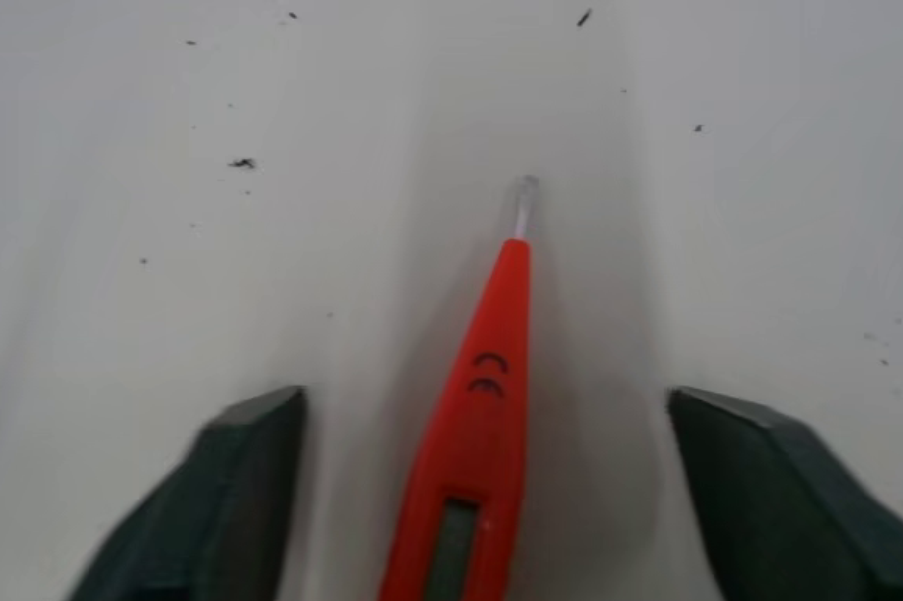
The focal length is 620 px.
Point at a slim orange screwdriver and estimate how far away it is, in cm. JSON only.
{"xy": [471, 486], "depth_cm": 8.4}
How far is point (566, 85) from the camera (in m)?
0.123
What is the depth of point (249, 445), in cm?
7.6
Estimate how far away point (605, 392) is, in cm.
10.4
